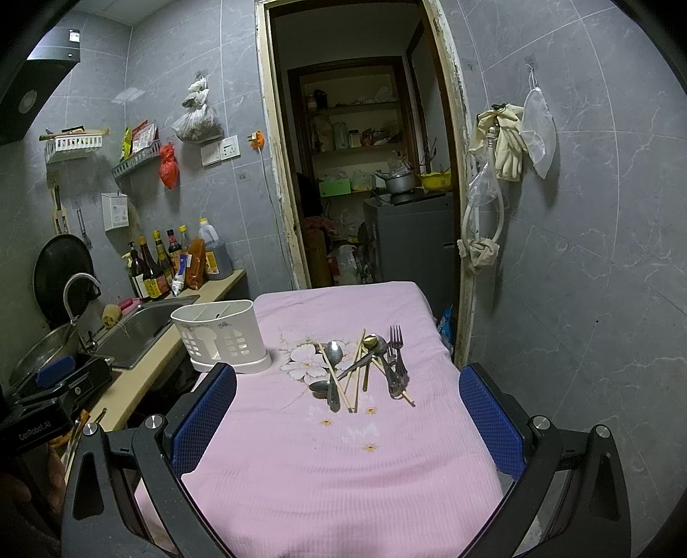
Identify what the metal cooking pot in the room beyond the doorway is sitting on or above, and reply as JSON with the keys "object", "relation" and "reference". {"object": "metal cooking pot", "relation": "on top of", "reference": "dark grey cabinet-like appliance"}
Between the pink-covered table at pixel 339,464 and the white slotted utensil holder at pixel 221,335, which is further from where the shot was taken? The white slotted utensil holder
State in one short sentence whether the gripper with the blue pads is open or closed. The gripper is open, with its two blue-padded jaws spread wide apart.
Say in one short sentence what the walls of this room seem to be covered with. The walls seem to be covered with grey ceramic or stone-look tiles.
